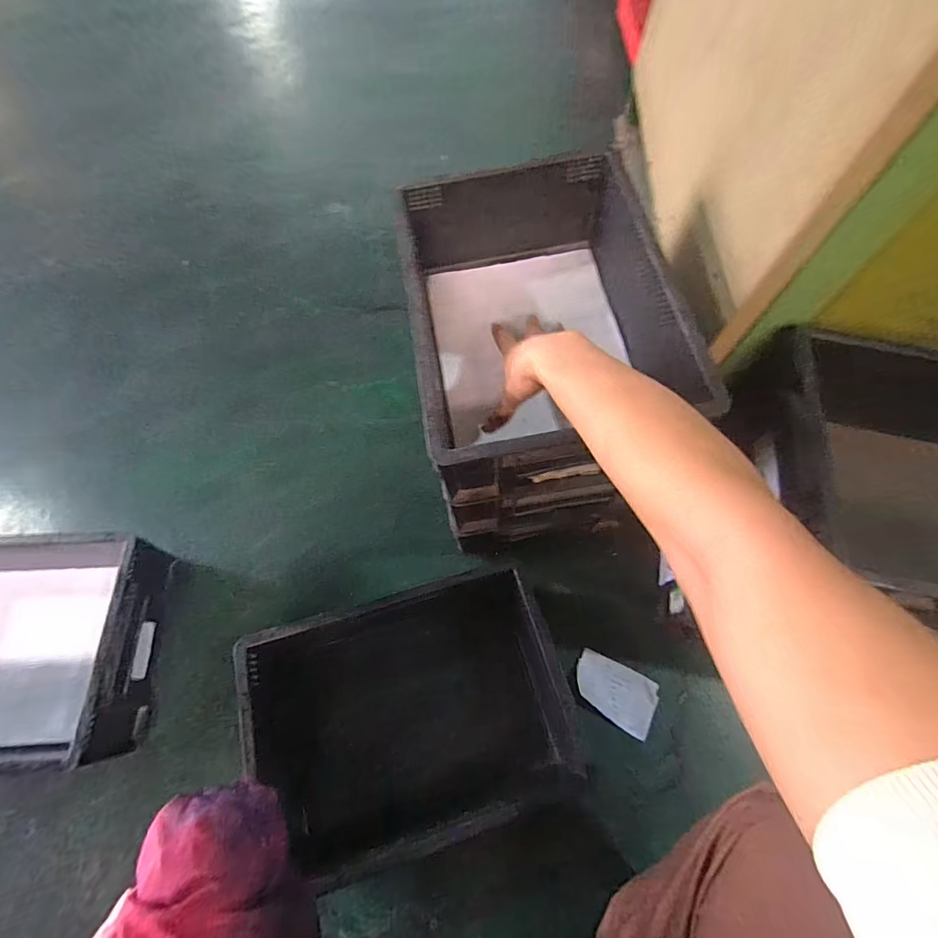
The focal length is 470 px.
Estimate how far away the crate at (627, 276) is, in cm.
48.5
